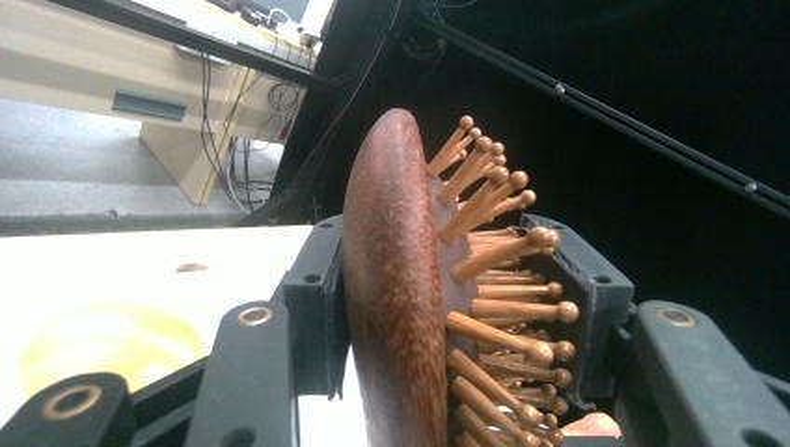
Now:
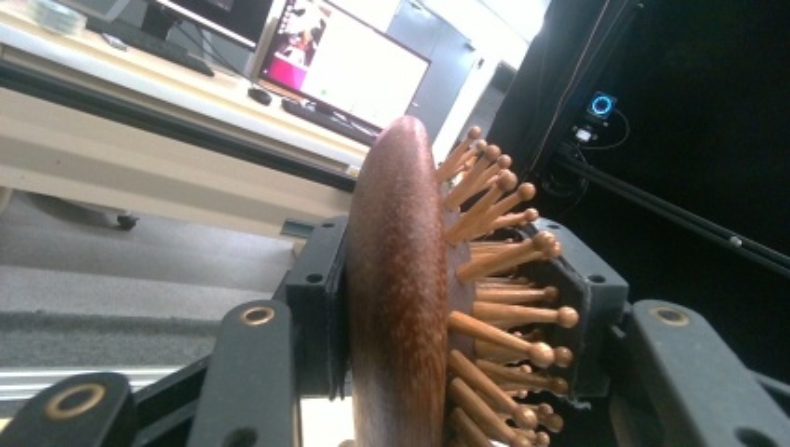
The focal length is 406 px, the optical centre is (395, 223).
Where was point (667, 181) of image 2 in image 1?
[513, 38]
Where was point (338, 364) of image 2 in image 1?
on the gripper
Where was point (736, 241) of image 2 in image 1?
[561, 89]
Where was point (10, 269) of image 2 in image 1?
out of view
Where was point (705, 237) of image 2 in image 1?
[538, 88]
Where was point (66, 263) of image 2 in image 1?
out of view
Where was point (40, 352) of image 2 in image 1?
out of view
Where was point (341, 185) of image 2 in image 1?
[173, 37]
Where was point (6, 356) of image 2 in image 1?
out of view
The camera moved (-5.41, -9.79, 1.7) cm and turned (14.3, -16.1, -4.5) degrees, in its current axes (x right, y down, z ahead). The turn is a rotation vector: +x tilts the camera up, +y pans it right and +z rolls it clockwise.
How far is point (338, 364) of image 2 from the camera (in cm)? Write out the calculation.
Match in image 1: it moves with the camera, so can't triangulate
Depth by eye ~ 8.8 cm
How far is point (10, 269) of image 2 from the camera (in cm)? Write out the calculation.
Match in image 1: out of view, so can't triangulate
Depth by eye ~ 120.5 cm
